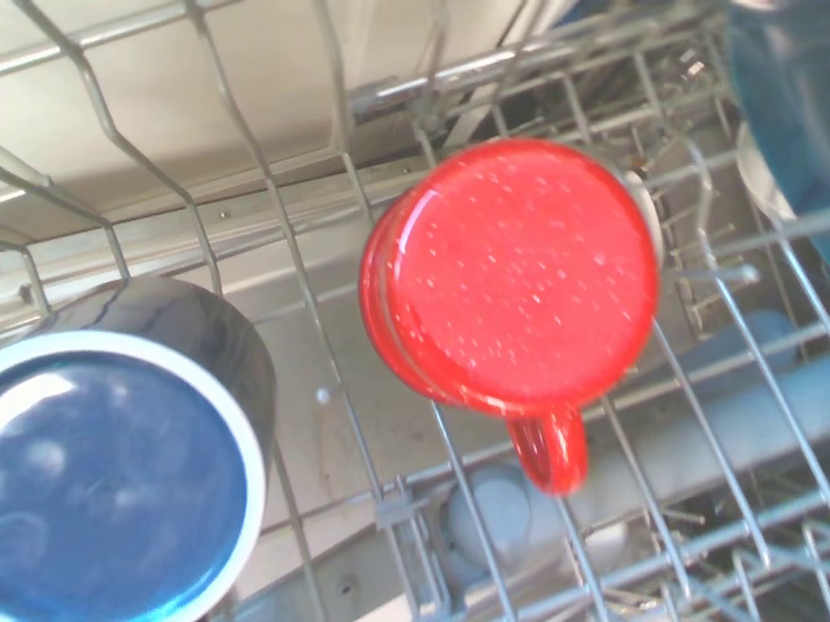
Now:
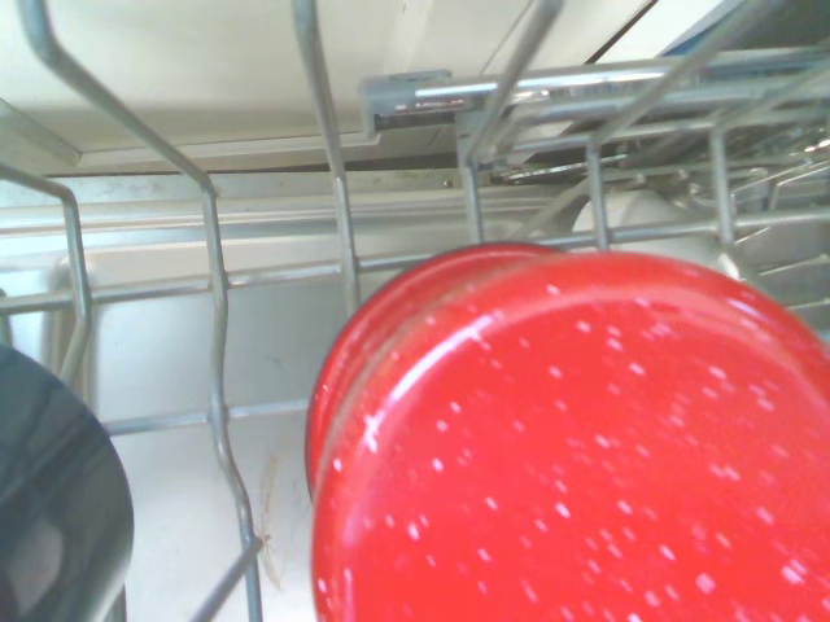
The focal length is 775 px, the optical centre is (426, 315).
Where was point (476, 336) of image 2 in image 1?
[436, 193]
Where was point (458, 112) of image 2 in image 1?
[406, 101]
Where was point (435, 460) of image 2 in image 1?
[433, 248]
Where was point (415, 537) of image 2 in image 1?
[432, 284]
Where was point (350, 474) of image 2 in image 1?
[396, 264]
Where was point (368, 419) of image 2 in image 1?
[399, 238]
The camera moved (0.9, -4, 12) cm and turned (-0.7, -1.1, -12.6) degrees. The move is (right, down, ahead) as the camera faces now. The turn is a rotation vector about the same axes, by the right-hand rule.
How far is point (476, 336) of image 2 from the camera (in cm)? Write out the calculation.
Match in image 1: (436, 193)
Lens distortion: small
Corrected for the turn = (436, 193) rotated by (0.7, 1.1, 12.6) degrees = (478, 190)
Parallax in y = 190 − 336 = -146 px
Pixels from centre = 190 − 315 = -125 px
Depth = (focal length × move down − pixels from centre × move ahead) / parallax = (775 × (-4) − (-125) × 12) / (-146) = (-3100 − (-1500)) / (-146) = -1600 / (-146) = 11.0 cm
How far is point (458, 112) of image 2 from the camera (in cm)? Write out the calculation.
Match in image 1: (406, 101)
Lens distortion: small
Corrected for the turn = (406, 101) rotated by (0.7, 1.1, 12.6) degrees = (469, 93)
Parallax in y = 93 − 112 = -19 px
Pixels from centre = 93 − 315 = -222 px
Depth = (focal length × move down − pixels from centre × move ahead) / parallax = (775 × (-4) − (-222) × 12) / (-19) = (-3100 − (-2664)) / (-19) = -436 / (-19) = 22.9 cm
